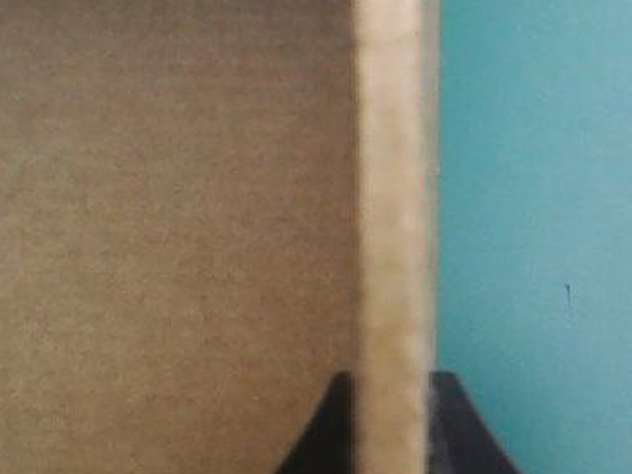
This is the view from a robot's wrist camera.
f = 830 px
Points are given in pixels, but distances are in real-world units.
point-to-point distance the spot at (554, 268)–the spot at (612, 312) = 1.3 in
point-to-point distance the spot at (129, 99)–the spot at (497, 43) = 12.3 in
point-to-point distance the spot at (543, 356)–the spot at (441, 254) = 2.7 in
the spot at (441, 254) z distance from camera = 15.6 in
